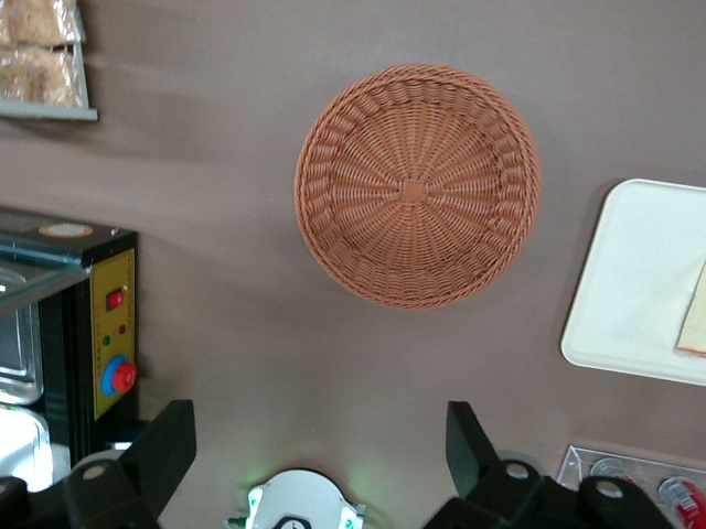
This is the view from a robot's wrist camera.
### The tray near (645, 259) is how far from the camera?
Its depth is about 56.6 centimetres.

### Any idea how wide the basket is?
That'd be about 28.9 centimetres.

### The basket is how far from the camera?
Approximately 55.0 centimetres.

